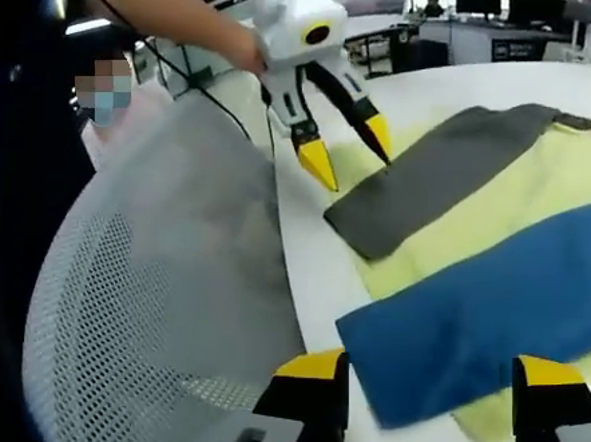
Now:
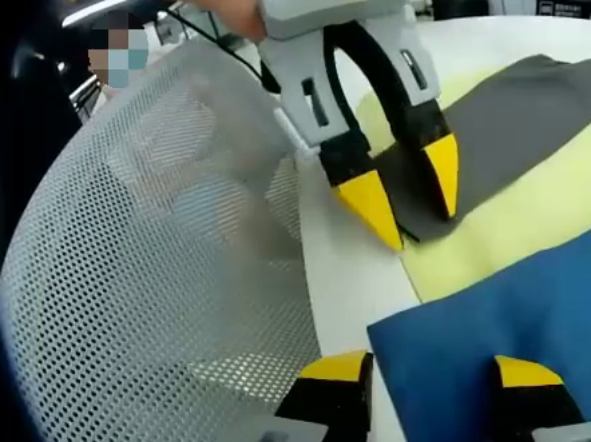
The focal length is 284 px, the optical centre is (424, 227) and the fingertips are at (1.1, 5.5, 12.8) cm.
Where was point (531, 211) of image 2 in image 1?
[457, 231]
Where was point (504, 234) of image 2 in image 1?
[436, 249]
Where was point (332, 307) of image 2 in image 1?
[309, 308]
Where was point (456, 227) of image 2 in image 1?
[398, 248]
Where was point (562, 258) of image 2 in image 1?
[479, 264]
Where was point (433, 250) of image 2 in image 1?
[381, 264]
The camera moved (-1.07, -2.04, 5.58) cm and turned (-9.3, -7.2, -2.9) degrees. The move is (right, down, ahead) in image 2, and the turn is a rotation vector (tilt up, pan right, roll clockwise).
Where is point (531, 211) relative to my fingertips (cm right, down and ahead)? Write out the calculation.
In image 1: (457, 231)
Lens distortion: too large to triangulate
Depth: about 16.8 cm
Right of the camera: about 6.6 cm
Down from the camera: about -1.0 cm
From the fingertips = (right, down, depth) - fingertips = (6.6, -1.0, 16.8) - (1.1, 5.5, 12.8) = (5.5, -6.5, 4.0) cm
Between the fingers? no
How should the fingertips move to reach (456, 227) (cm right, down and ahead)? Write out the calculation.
In image 1: (398, 248)
Lens distortion: small
Without the rotation = (398, 248) rotated by (9.3, 7.2, 2.9) degrees = (434, 201)
Disparity in y = 201 - 227 = -26 px
Pixels from centre = 201 - 227 = -26 px
Depth = (focal length * move down - pixels from centre * move ahead) / disparity = (284 * (-2.04) - (-26) * 5.58) / (-26) = (-579.36 - (-145.08)) / (-26) = -434.28 / (-26) = 16.7 cm
Right of the camera = (x - centre x) * depth / focal length = (456 - 424) * 16.7 / 284 = 1.9 cm
Down from the camera = (y - centre y) * depth / focal length = (227 - 227) * 16.7 / 284 = 0.0 cm
From the fingertips = (right, down, depth) - fingertips = (1.9, 0.0, 16.7) - (1.1, 5.5, 12.8) = (0.8, -5.5, 3.9) cm
Between the fingers? no
